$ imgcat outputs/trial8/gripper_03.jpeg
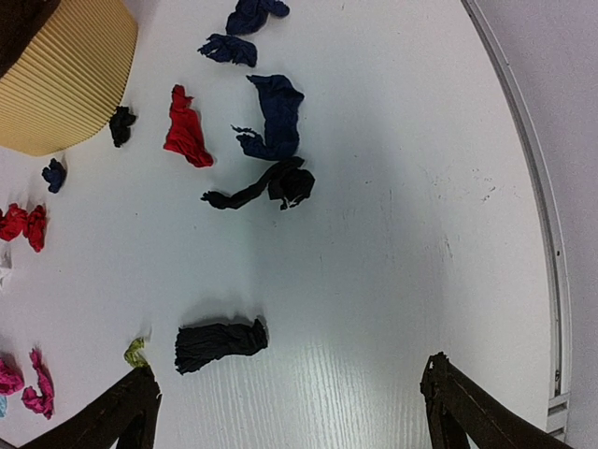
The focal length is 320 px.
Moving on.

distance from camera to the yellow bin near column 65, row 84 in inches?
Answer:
9.1 inches
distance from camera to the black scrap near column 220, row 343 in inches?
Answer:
9.3 inches
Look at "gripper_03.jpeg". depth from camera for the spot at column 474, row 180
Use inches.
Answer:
9.3 inches
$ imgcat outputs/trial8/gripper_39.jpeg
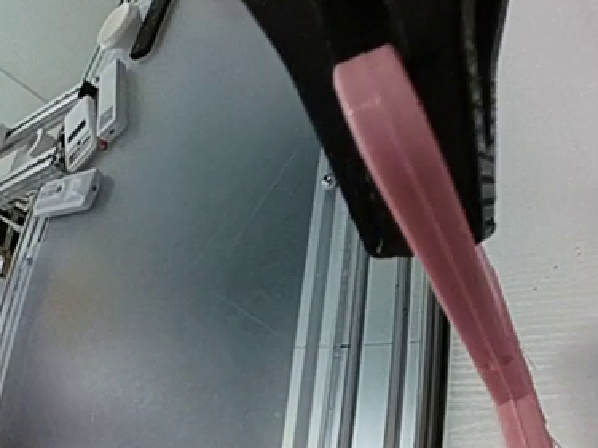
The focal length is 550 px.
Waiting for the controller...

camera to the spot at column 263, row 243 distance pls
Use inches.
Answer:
16.2 inches
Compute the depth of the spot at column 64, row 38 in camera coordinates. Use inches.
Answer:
54.6 inches
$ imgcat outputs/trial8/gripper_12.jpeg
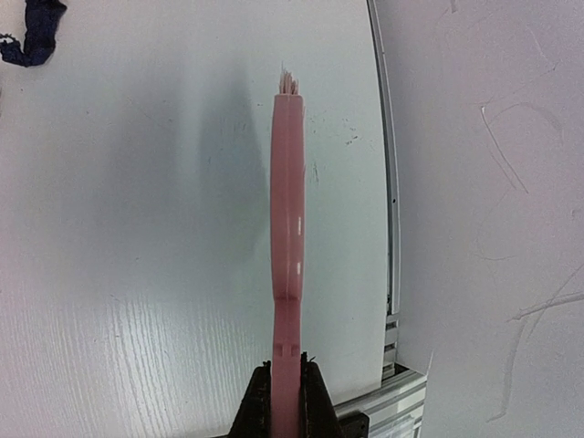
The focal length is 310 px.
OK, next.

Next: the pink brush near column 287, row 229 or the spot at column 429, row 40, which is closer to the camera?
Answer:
the pink brush near column 287, row 229
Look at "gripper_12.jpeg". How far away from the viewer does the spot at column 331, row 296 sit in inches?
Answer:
11.7 inches
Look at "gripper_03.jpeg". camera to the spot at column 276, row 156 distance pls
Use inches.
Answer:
10.2 inches
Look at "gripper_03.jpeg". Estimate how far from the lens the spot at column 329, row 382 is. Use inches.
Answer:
9.1 inches
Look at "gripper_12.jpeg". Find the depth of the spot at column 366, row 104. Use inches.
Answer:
12.8 inches
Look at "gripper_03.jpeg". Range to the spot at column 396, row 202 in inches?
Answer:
9.6 inches
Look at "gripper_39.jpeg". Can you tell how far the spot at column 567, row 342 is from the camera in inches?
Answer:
10.3 inches
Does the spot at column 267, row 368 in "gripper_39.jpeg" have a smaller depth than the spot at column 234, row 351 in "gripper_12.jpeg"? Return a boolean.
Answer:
false
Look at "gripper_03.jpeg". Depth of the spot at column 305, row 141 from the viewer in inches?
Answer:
10.4 inches
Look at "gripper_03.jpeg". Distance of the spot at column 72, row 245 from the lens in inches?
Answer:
11.5 inches
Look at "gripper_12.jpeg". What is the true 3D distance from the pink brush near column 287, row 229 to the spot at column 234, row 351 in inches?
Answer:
8.0 inches
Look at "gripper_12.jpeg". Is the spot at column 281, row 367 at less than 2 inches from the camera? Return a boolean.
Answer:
false
